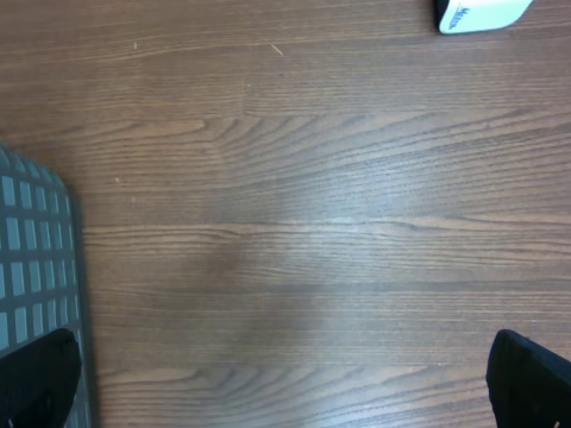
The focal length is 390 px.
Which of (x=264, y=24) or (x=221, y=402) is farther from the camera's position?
(x=264, y=24)

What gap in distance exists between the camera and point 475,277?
0.429 meters

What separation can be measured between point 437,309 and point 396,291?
4.8 cm

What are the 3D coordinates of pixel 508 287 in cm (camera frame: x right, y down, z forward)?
(24.5, 8.0, 42.7)

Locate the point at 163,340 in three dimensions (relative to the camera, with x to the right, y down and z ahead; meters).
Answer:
(-0.139, 0.144, 0.435)

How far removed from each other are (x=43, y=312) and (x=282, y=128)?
0.992ft

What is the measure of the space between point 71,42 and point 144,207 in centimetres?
22.8

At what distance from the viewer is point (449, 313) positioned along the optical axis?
0.427 m

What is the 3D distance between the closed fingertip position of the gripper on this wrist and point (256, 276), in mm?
345

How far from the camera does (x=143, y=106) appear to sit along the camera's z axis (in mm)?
458

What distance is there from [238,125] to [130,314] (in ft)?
0.827

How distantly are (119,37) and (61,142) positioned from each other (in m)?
0.146

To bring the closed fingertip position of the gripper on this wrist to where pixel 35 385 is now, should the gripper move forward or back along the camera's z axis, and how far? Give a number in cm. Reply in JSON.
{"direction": "back", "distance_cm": 1.9}

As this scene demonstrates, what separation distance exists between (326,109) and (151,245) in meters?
0.256

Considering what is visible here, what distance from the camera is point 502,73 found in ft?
1.465

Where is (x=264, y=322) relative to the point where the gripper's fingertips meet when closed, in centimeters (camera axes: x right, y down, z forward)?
(-2.1, 8.8, 33.8)

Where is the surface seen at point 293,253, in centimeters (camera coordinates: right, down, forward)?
(0.8, 4.5, 43.8)

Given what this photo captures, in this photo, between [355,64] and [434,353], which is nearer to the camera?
[434,353]

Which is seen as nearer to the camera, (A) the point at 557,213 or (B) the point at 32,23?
(A) the point at 557,213

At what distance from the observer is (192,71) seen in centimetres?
45.9

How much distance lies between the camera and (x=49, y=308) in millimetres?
338

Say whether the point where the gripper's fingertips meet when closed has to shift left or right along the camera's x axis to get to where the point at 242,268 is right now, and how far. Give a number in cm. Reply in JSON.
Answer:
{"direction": "left", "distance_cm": 4.6}

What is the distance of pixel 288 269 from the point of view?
0.436 meters

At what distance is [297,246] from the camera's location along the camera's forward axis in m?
0.438

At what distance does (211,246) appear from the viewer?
1.448ft
